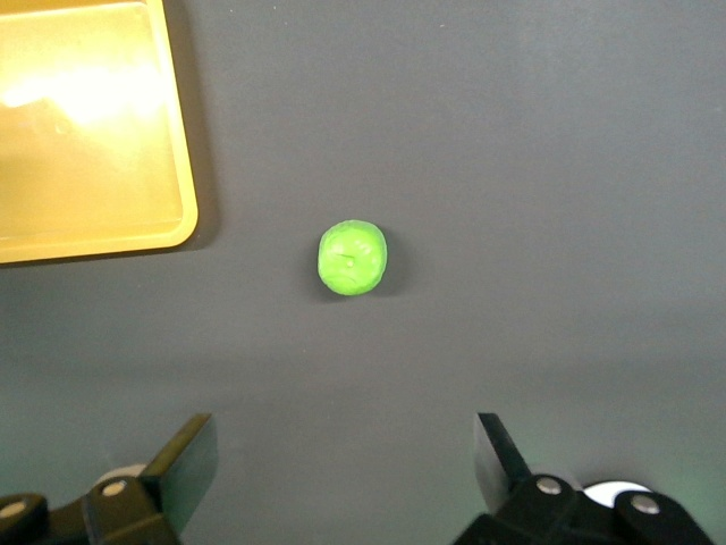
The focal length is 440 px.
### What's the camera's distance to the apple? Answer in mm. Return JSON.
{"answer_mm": 413}

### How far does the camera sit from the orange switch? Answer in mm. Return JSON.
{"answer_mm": null}

